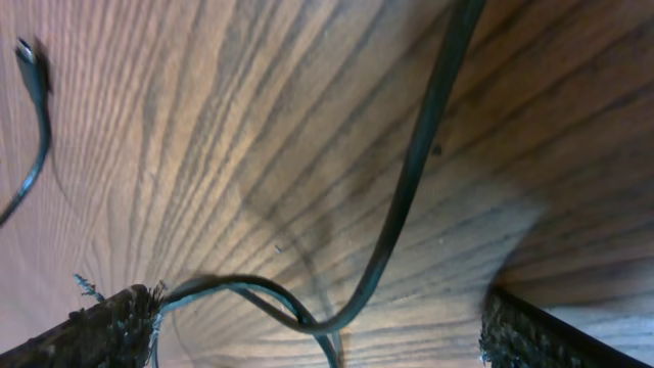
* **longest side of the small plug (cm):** 3.0
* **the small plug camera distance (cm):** 15.3
